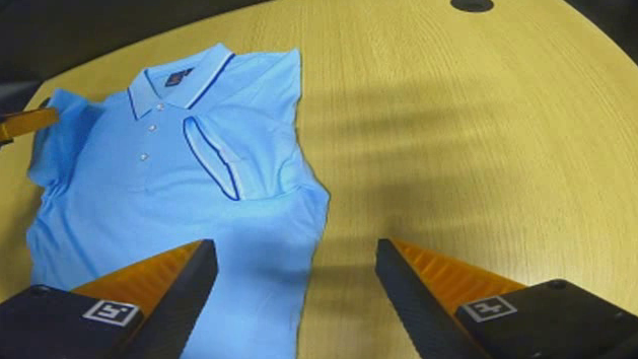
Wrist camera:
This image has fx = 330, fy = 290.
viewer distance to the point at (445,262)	128 millimeters
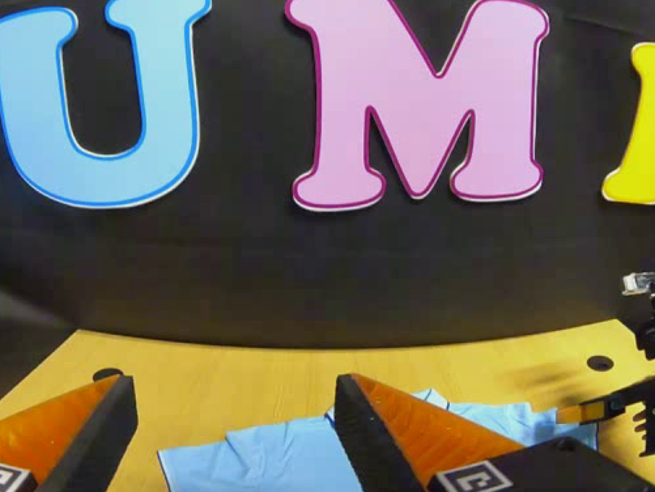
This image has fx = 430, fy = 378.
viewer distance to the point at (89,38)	385 millimeters
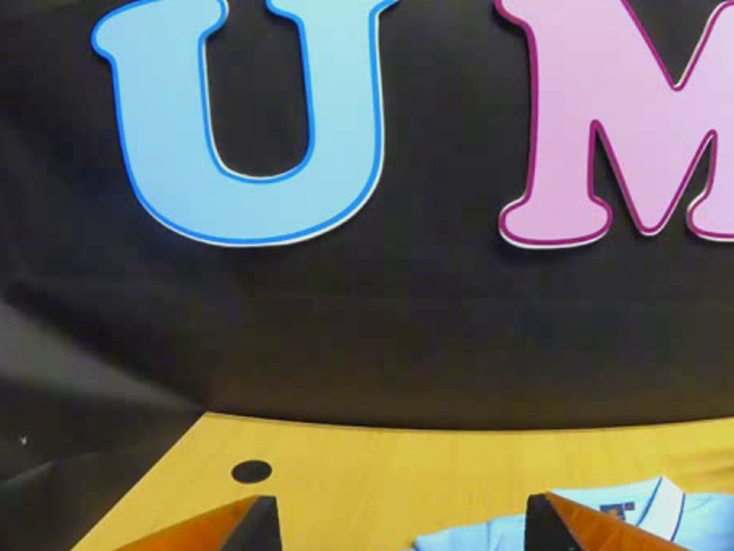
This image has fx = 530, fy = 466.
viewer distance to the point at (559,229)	488 millimeters
